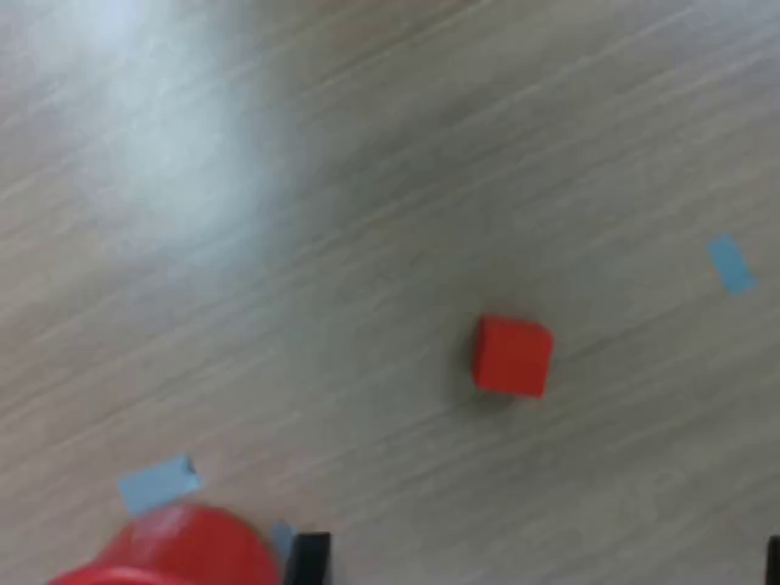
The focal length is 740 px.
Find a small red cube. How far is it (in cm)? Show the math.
Position in the image: (513, 346)
Opposite edges: (477, 351), (550, 363)
Size in the image = √((550 − 477)² + (363 − 351)²) = 74 px
Real size ≈ 2.8 cm
Depth = focal length × real size / size in the image = 740 × 2.8 / 74 = 28.0 cm
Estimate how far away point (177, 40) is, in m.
0.30
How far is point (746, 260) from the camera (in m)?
0.30
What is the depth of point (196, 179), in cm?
30.4
